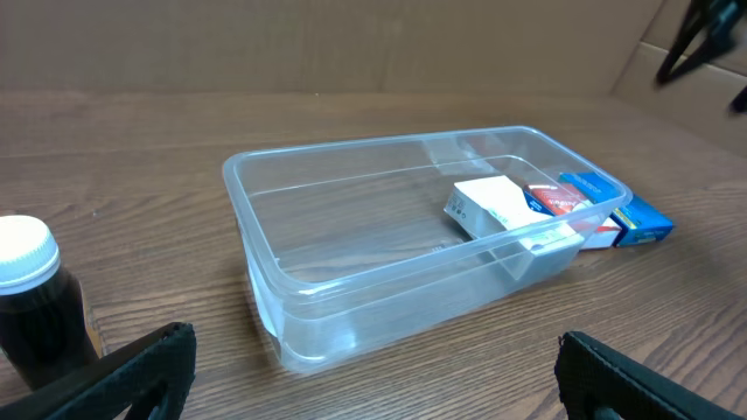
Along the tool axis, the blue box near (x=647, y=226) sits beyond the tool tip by twelve inches.
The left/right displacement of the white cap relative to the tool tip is six inches left.
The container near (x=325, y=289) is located four inches from the end effector's fingertips.
